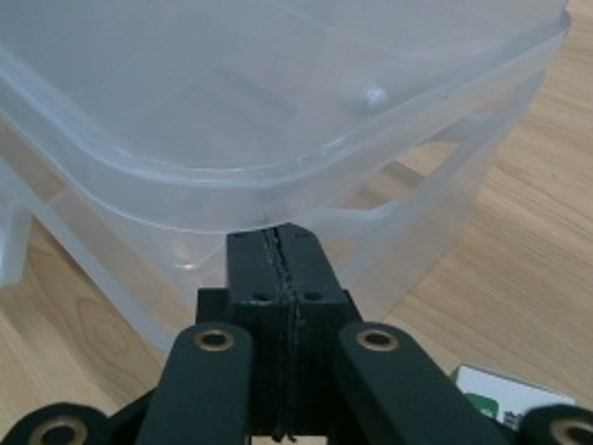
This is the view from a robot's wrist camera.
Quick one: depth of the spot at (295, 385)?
8.2 centimeters or so.
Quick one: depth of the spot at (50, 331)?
24.9 centimeters or so.
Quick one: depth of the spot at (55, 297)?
26.1 centimeters or so.
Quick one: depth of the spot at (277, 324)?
8.1 centimeters or so.
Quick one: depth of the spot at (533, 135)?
31.6 centimeters or so.
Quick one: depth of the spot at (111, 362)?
23.8 centimeters or so.
